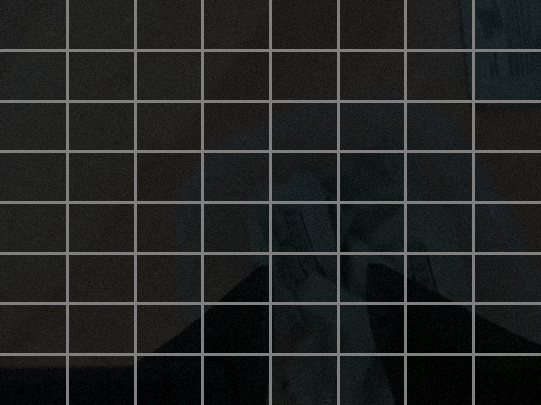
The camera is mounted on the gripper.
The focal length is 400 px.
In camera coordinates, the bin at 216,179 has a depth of 169 mm.
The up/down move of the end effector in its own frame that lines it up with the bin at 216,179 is 9 mm up.
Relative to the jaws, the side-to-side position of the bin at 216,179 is 38 mm left.
